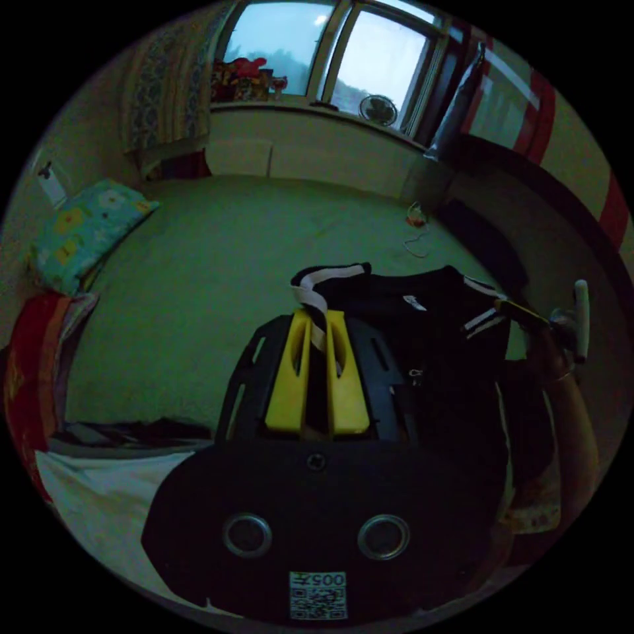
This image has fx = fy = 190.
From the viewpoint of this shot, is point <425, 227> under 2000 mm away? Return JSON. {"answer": true}
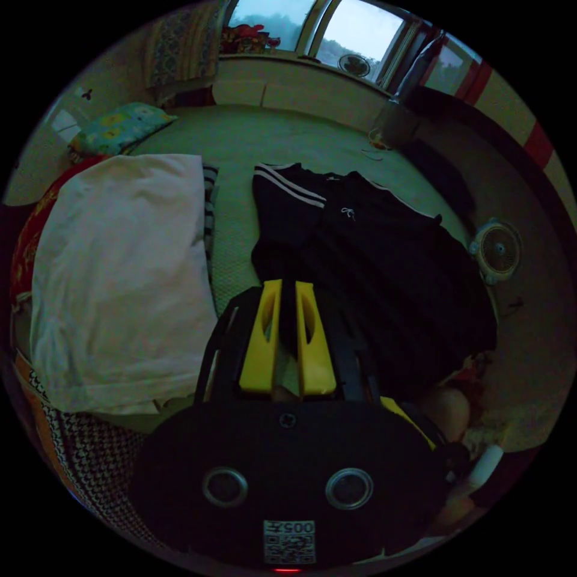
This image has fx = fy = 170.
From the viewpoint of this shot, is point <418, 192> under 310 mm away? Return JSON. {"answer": false}
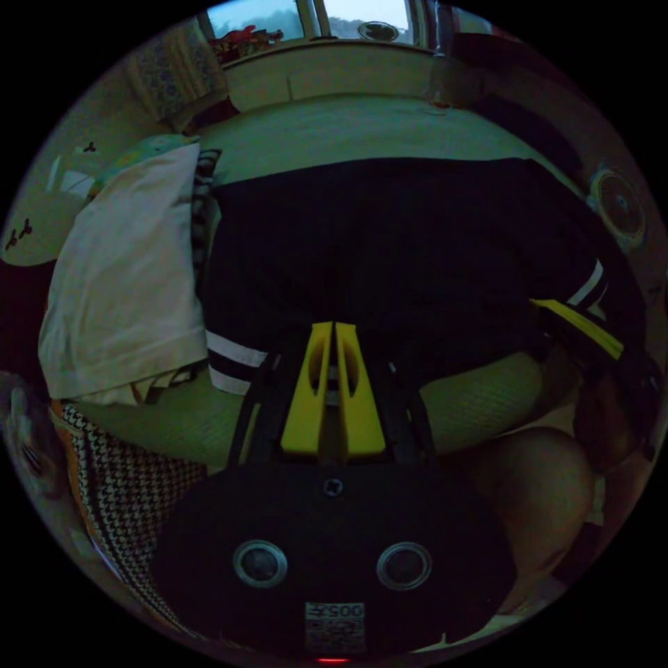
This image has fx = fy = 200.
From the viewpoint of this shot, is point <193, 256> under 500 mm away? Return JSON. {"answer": true}
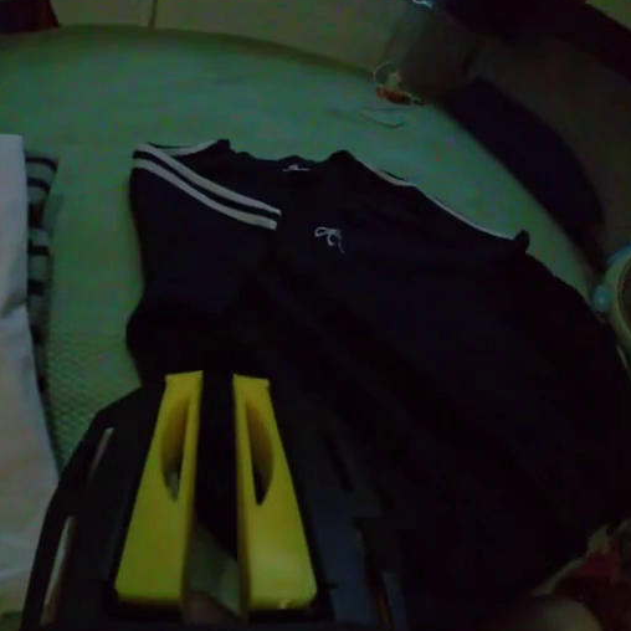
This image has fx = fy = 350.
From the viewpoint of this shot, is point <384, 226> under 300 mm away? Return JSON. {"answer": false}
